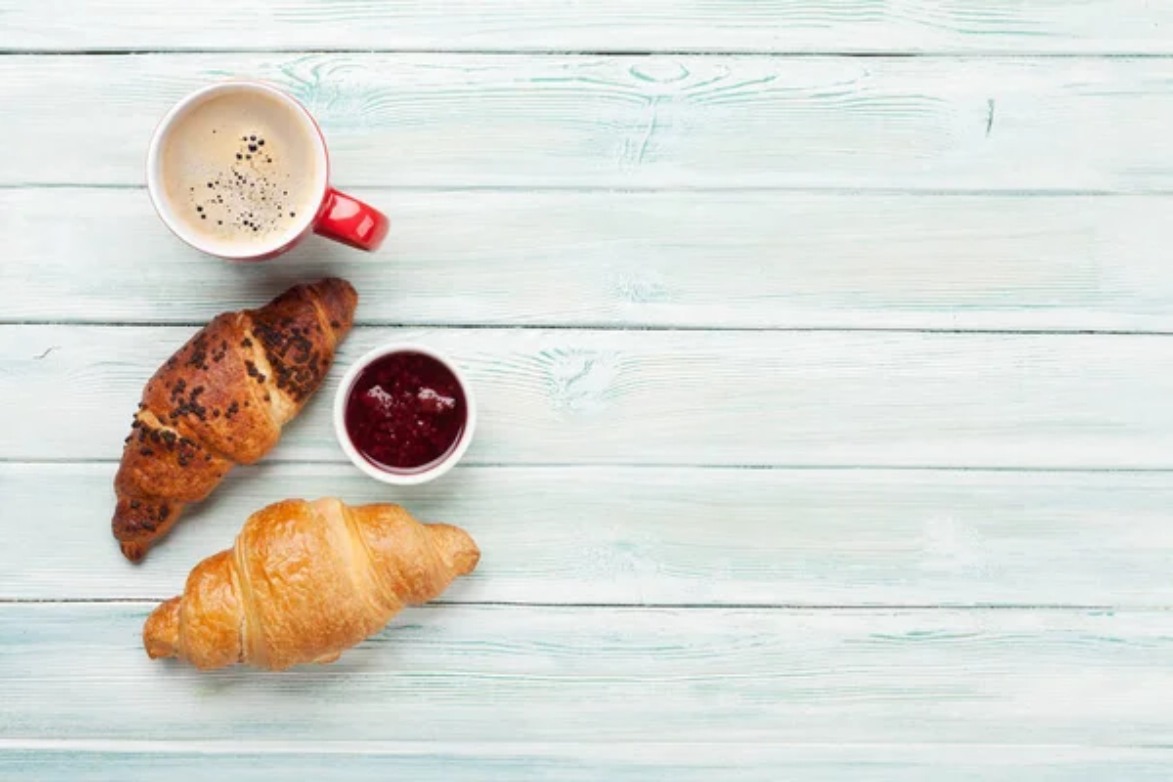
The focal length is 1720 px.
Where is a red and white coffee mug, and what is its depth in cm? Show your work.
Location: (311, 219)
Edges: (153, 137), (386, 235)
Size in pixels = √((386 - 153)² + (235 - 137)²) = 253 px
Physical size ≈ 11.6 cm
Depth = focal length × physical size / size in pixels = 1720 × 11.6 / 253 = 78.9 cm
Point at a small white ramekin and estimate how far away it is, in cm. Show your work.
Location: (362, 458)
Edges: (350, 366), (452, 466)
Size in pixels = √((452 - 350)² + (466 - 366)²) = 143 px
Physical size ≈ 6.7 cm
Depth = focal length × physical size / size in pixels = 1720 × 6.7 / 143 = 80.6 cm
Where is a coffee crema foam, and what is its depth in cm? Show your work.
Location: (241, 171)
Edges: (165, 143), (319, 196)
Size in pixels = √((319 - 165)² + (196 - 143)²) = 163 px
Physical size ≈ 7.6 cm
Depth = focal length × physical size / size in pixels = 1720 × 7.6 / 163 = 80.2 cm
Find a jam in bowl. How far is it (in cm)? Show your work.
Location: (403, 415)
Edges: (350, 368), (458, 460)
Size in pixels = √((458 - 350)² + (460 - 368)²) = 142 px
Physical size ≈ 6.6 cm
Depth = focal length × physical size / size in pixels = 1720 × 6.6 / 142 = 79.9 cm
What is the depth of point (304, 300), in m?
0.820
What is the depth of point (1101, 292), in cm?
86.5
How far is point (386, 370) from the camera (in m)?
0.808
